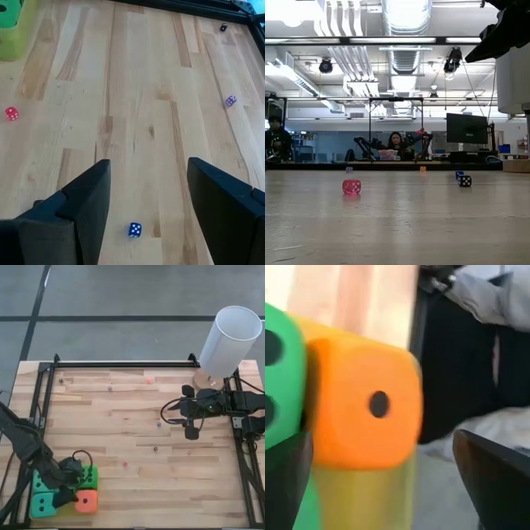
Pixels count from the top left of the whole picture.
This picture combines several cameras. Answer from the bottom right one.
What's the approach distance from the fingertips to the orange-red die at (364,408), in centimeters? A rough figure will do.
About 4 centimeters.
